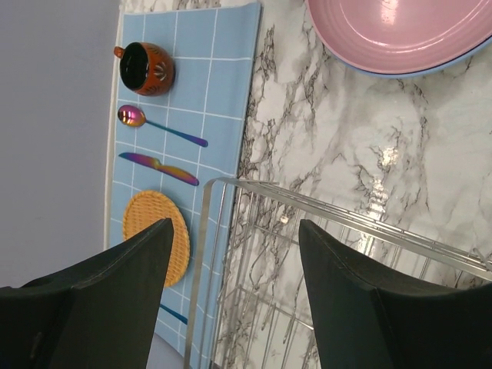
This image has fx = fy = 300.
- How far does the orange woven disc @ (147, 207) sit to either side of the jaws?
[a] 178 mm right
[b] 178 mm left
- b
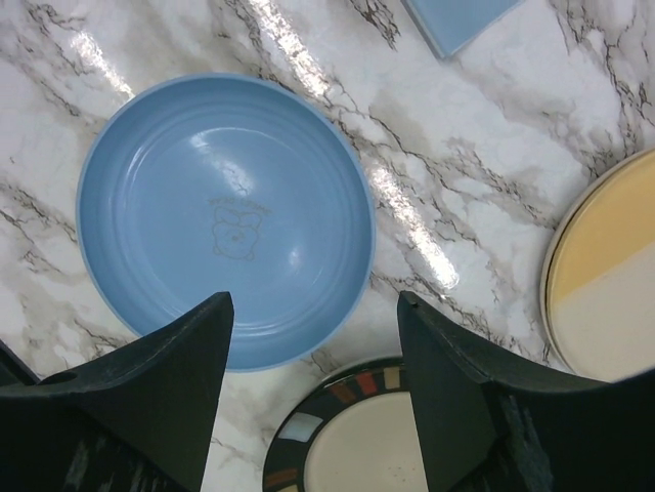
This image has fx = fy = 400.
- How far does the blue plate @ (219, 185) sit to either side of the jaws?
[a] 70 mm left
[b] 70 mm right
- a
